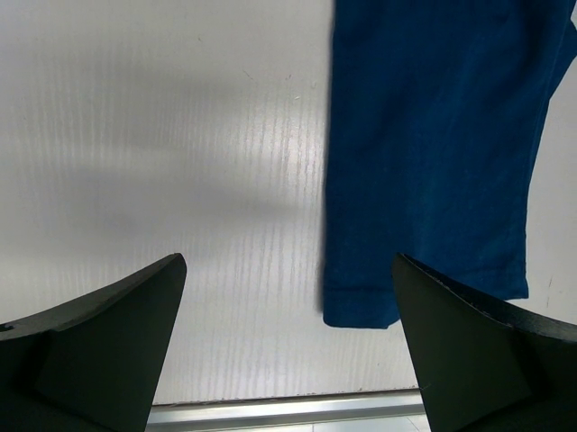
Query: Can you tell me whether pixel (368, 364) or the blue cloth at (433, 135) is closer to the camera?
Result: The blue cloth at (433, 135)
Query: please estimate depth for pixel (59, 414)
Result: 0.072 m
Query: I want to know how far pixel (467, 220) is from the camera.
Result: 0.240 m
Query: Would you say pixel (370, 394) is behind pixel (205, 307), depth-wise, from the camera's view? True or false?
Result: True
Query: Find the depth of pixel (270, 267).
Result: 0.223 m
